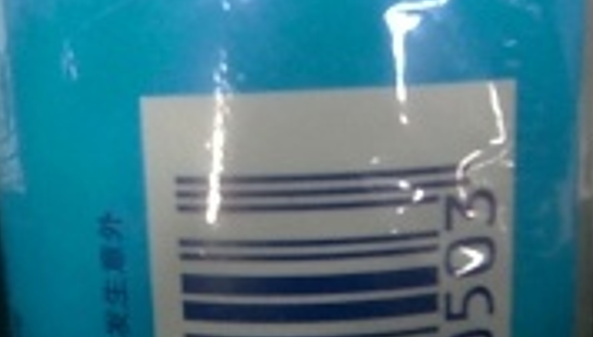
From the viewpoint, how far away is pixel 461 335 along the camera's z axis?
0.217ft

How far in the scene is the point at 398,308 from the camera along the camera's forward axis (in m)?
0.064

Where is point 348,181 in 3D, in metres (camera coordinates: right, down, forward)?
(0.004, 0.001, 0.061)

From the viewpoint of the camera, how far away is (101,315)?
0.214ft

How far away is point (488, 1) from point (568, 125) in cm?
1.4

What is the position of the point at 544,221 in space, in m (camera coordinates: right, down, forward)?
(0.023, 0.005, 0.069)

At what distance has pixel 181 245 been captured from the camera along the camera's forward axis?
0.062 meters

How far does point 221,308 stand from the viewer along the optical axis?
2.46 inches

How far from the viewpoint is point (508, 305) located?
68 mm

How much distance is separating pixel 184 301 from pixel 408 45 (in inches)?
1.14

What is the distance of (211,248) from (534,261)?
30 mm

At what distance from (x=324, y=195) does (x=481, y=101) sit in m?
0.016

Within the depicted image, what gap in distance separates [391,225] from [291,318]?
0.038 ft

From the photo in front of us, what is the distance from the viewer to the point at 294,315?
6.2 centimetres

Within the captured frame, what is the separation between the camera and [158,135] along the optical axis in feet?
0.201

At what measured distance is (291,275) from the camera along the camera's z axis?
0.062 metres

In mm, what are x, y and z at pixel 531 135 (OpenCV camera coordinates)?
(21, -3, 66)
